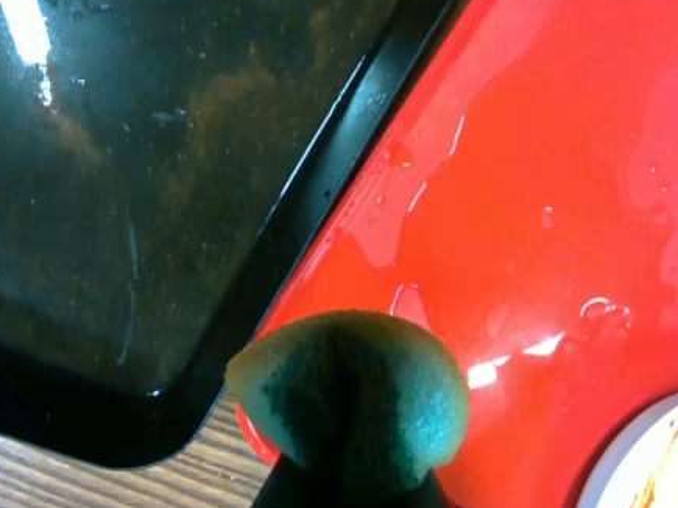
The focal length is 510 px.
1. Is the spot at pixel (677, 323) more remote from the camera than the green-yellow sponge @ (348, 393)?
yes
